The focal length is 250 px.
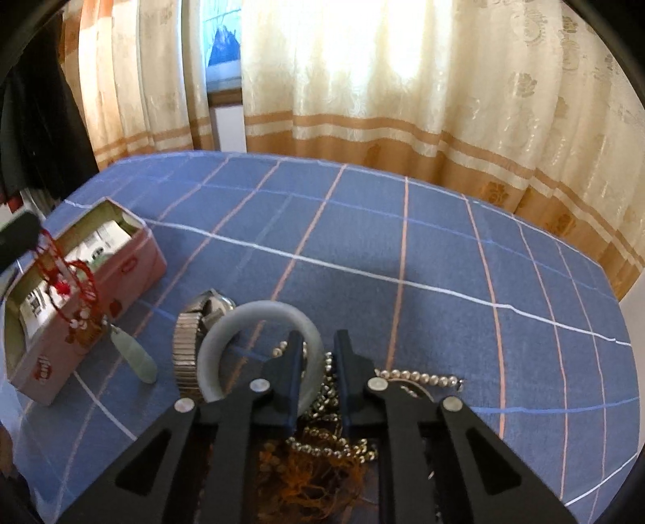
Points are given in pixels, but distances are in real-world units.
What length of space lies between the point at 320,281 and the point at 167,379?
134 millimetres

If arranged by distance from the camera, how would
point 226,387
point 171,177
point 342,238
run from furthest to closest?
point 171,177
point 342,238
point 226,387

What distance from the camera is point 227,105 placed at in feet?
2.181

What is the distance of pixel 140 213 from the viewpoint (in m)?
0.259

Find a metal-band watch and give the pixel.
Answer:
(190, 347)

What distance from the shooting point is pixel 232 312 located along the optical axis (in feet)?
0.432

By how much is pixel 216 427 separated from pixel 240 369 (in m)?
0.082

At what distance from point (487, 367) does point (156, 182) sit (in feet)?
1.546

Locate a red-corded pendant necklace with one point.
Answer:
(77, 290)

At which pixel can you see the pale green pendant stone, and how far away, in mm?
(135, 357), 115 mm

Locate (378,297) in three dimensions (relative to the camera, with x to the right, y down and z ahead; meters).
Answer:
(0.048, 0.016, 0.181)

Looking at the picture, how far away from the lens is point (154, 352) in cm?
14.3

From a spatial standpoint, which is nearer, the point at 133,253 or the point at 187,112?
the point at 133,253

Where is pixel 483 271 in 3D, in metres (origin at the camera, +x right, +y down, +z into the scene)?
(0.165, -0.004, 0.201)

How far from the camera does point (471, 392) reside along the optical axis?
0.127 meters

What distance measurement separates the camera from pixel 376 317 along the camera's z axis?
0.557ft

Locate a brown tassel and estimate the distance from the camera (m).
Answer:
[311,476], 0.084 m

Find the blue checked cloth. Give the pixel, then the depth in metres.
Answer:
(403, 250), 0.216 metres

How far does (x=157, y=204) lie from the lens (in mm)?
271

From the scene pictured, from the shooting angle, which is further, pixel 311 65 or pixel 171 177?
pixel 311 65

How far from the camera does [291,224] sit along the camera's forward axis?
0.238 metres

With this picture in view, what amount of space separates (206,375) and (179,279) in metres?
0.109

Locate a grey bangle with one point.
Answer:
(226, 323)
